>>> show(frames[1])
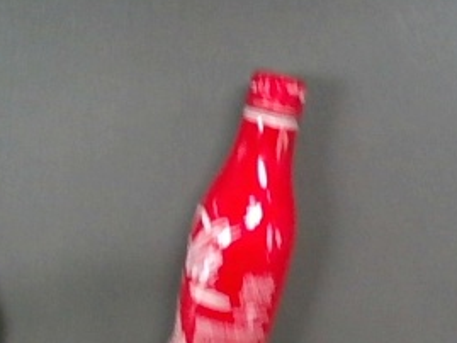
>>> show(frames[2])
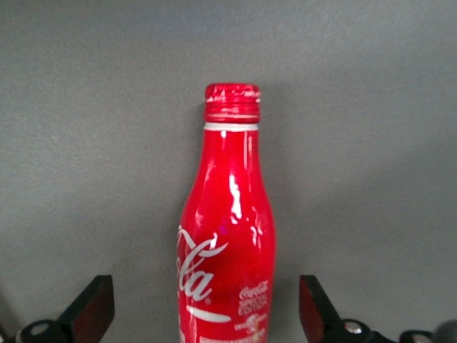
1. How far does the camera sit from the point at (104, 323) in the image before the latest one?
37.7cm.
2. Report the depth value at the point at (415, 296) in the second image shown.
20.2cm.
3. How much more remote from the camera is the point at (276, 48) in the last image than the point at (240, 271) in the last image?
3.4cm.
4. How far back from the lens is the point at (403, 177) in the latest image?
19.1cm.
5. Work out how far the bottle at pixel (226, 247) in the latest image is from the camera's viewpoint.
14.2cm.
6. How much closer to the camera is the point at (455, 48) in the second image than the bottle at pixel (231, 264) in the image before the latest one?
13.1cm.
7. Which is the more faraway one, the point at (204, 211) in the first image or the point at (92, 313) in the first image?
The point at (92, 313) in the first image.
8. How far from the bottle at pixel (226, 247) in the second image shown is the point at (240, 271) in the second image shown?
1.3cm.
